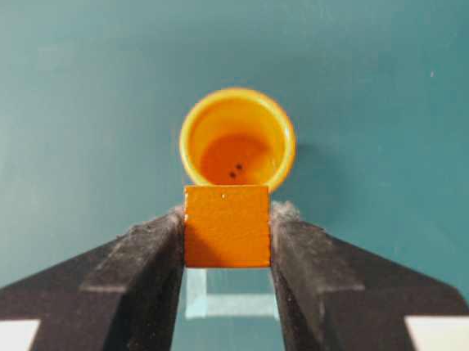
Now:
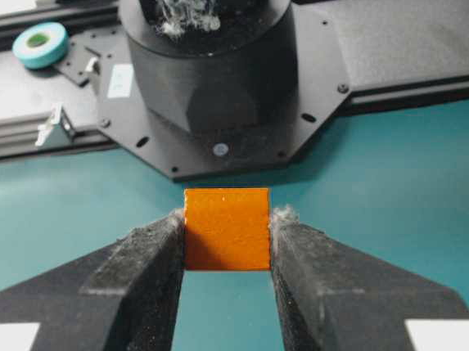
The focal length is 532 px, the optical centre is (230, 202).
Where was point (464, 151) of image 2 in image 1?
out of view
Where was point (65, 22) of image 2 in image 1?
out of view
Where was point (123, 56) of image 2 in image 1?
out of view
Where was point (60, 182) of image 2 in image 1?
out of view
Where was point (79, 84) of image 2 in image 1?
out of view
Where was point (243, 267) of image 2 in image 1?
moved
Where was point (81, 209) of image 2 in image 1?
out of view
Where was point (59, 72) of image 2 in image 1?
out of view
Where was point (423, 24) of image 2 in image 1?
out of view
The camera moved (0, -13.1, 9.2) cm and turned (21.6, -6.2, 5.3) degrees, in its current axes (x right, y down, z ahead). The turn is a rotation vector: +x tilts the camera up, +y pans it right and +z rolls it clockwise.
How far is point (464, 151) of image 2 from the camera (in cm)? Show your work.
Same point in image 1: out of view, so can't triangulate
Estimated depth ≈ 34.9 cm
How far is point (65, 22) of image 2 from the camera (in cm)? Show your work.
Same point in image 1: out of view, so can't triangulate
Estimated depth ≈ 45.1 cm
